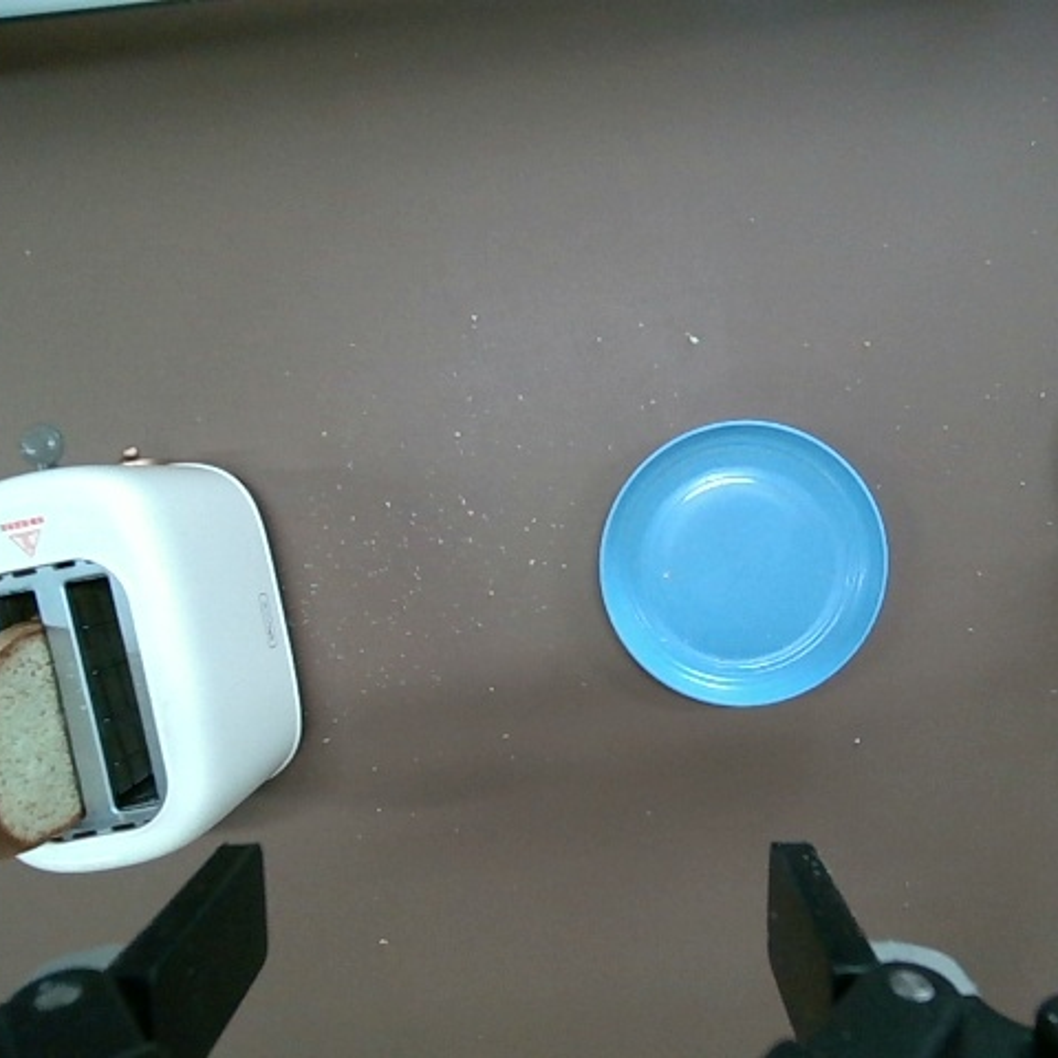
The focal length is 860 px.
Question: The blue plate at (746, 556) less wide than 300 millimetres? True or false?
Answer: true

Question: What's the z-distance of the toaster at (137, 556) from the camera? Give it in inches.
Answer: approx. 17.8 inches

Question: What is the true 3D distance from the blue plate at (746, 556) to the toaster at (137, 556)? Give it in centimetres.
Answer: approx. 38.4 centimetres

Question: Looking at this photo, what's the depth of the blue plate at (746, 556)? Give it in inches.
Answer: approx. 23.7 inches

